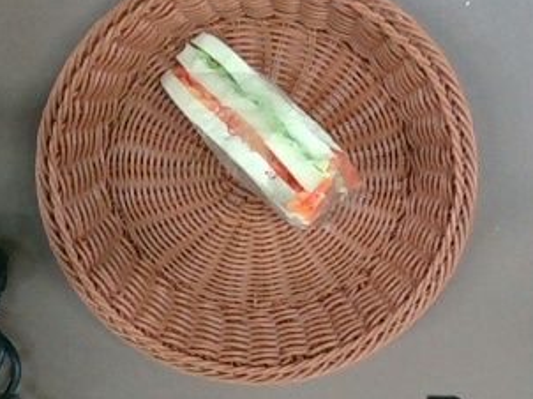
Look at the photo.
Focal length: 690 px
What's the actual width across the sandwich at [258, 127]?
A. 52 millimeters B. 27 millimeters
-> A
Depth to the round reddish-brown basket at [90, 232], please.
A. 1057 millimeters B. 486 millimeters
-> B
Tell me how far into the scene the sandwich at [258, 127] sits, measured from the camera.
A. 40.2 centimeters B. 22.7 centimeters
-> A
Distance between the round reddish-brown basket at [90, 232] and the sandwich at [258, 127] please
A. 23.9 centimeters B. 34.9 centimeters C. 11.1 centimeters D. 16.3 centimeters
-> D
